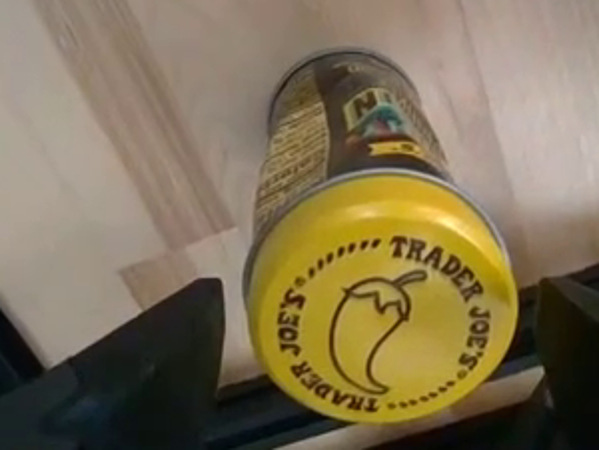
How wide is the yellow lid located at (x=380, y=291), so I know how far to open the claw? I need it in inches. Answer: 1.7 inches
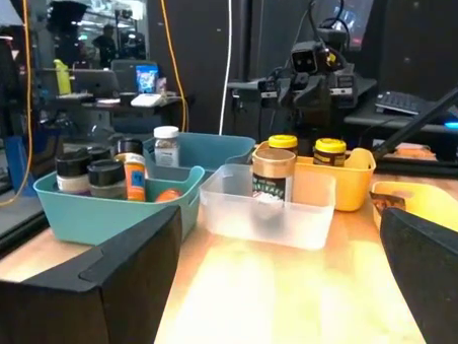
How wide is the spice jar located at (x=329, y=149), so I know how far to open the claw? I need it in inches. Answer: 1.9 inches
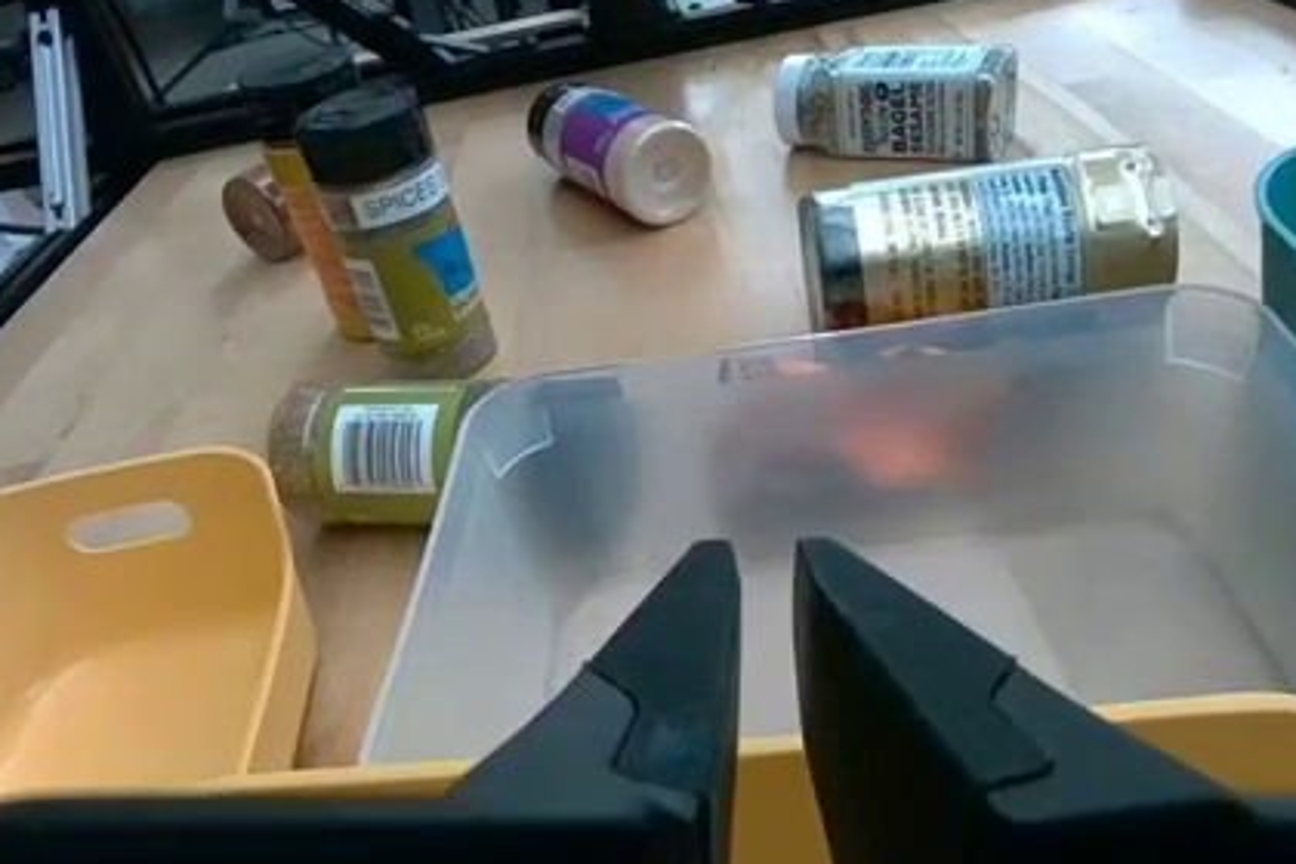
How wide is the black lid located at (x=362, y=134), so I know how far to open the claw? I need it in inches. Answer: 1.8 inches
